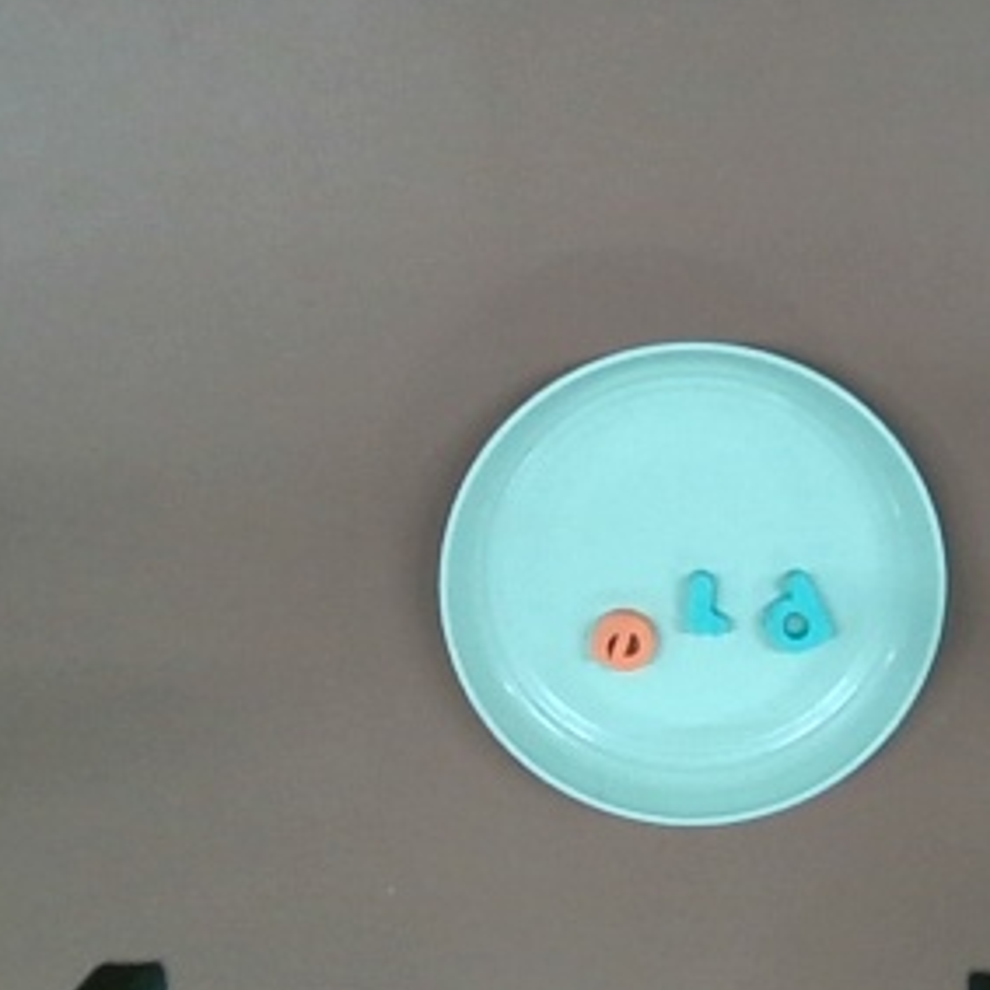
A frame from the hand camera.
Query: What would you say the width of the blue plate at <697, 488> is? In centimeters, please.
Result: 20
